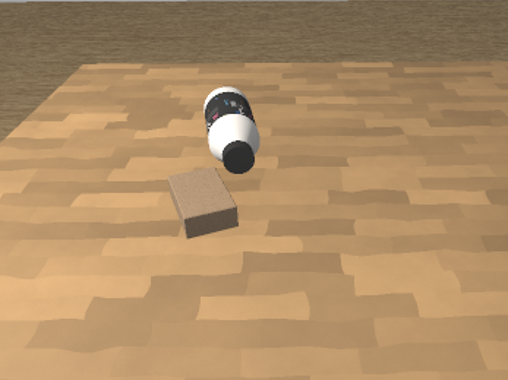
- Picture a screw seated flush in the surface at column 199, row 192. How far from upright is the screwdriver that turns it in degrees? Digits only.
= 0
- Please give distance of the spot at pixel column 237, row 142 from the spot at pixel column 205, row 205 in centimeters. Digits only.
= 8
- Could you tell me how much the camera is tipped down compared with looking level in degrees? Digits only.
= 33
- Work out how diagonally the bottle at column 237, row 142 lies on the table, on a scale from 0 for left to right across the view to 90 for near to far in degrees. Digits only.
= 82
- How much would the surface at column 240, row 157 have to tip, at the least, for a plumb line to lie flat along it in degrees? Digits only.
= 0
